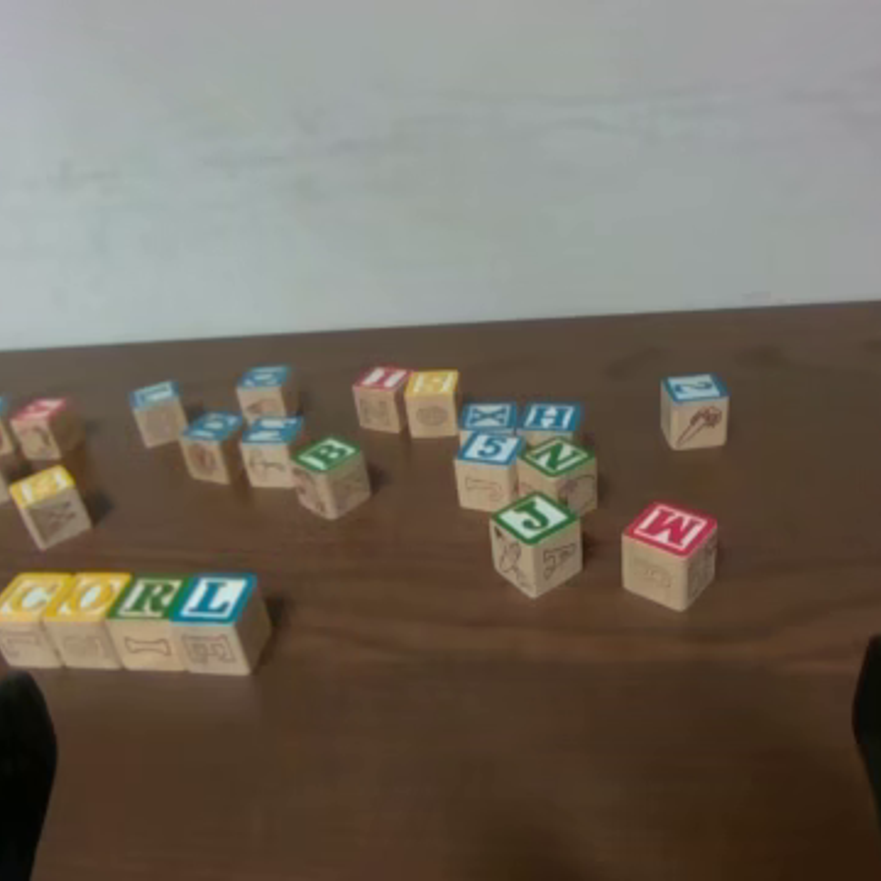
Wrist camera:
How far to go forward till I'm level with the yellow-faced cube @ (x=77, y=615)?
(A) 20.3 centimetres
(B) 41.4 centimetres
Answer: (A)
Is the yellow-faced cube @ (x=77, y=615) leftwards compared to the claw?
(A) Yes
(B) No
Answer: (A)
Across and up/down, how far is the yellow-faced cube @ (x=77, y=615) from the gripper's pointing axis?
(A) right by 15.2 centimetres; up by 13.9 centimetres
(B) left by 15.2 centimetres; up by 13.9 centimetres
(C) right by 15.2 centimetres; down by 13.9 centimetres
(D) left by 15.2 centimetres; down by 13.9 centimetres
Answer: (D)
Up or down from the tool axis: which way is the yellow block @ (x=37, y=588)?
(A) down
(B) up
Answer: (A)
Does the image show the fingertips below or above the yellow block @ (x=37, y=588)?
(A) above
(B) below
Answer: (B)
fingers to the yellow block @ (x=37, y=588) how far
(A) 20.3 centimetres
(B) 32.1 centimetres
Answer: (B)
